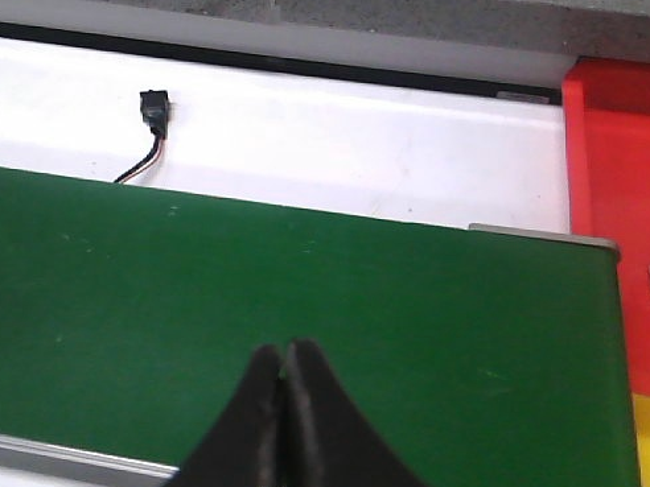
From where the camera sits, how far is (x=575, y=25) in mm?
437

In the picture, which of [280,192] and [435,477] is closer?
[435,477]

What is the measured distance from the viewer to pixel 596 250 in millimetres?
357

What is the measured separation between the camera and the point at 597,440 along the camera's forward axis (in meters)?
0.30

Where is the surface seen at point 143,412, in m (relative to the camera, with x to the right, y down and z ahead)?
(-0.085, 0.079, 0.303)

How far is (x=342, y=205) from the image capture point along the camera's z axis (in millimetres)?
452

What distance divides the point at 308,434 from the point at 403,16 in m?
0.41

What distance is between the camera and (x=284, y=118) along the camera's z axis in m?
0.49

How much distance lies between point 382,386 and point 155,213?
15.6cm

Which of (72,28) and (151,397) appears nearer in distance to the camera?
(151,397)

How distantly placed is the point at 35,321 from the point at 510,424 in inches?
9.25

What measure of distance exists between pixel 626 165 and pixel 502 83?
10.8 centimetres

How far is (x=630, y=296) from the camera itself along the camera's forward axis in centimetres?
41.9

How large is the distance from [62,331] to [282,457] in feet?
0.88

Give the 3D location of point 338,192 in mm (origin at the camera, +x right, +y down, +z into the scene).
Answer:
(10, -36, 459)

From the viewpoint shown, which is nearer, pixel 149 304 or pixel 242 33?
pixel 149 304

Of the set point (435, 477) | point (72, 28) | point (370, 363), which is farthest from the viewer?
point (72, 28)

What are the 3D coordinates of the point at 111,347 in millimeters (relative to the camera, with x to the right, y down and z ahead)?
(-105, 52, 318)

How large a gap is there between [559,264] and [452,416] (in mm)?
103

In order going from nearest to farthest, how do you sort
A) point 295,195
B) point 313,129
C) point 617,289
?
1. point 617,289
2. point 295,195
3. point 313,129

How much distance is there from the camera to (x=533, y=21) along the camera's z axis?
1.440 feet

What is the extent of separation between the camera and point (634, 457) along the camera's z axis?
0.991 feet

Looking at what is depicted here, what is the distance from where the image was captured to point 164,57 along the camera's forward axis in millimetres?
529
